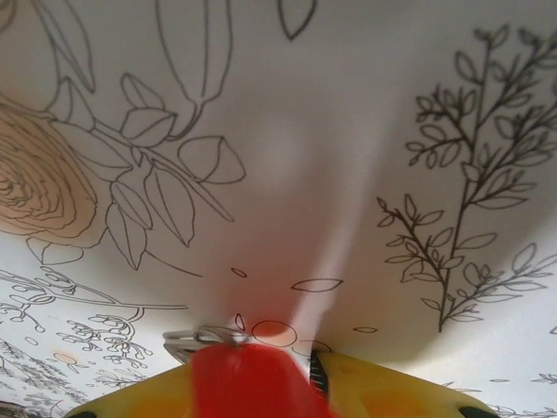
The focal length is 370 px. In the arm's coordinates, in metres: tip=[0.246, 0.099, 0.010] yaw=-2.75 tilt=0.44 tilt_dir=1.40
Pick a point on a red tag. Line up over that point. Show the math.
Red tag: at (258, 401)
Where the gripper would land: (276, 356)
Error right in the image: about 0.001 m
Error up in the image: about 0.017 m (as if seen from straight overhead; perspective puts the point's pixel below the landing spot)
Image right, in the arm's axes = (cos(yaw), sin(yaw)) = (cos(-2.75), sin(-2.75)) = (-0.924, -0.382)
Image up, in the arm's axes = (-sin(yaw), cos(yaw)) = (0.382, -0.924)
Move = error right * image right + error up * image up = 0.001 * (-0.924, -0.382) + 0.017 * (0.382, -0.924) = (0.006, -0.016) m
New position = tip + move = (0.246, 0.099) + (0.006, -0.016) = (0.252, 0.083) m
Distance to move = sqrt(0.006^2 + (-0.016)^2) = 0.017 m
Already lined up (within 0.02 m)? 0.017 < 0.02, so yes
